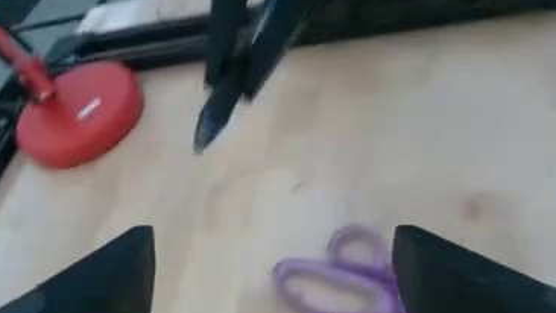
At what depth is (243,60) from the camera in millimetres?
193

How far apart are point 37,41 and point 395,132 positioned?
2718 millimetres

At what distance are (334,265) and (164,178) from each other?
18.5cm

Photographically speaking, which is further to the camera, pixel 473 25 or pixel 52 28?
pixel 52 28

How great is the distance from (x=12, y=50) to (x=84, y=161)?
0.132 metres

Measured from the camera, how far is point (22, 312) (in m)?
0.064

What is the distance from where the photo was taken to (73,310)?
6.6 centimetres

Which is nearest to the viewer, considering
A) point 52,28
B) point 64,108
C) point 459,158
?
point 459,158

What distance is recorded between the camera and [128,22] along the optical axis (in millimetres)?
672

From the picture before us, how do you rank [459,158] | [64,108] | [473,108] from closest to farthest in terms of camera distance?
[459,158]
[473,108]
[64,108]

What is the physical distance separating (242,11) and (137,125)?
35.6cm

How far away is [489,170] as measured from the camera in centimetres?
37.5

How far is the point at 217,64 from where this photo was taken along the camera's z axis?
7.31 inches

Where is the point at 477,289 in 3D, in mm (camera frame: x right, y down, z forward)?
(31, 21, 79)

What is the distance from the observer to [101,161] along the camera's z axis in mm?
487

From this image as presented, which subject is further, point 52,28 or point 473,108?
point 52,28

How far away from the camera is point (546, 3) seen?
0.475 m

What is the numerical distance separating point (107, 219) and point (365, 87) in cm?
26.7

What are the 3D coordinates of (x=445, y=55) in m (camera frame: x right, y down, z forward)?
(0.153, -0.093, 0.471)

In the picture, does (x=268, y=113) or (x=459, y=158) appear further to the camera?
(x=268, y=113)

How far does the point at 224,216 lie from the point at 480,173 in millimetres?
199

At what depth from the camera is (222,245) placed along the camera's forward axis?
0.385m

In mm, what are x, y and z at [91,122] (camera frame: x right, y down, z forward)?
(-193, -35, 494)
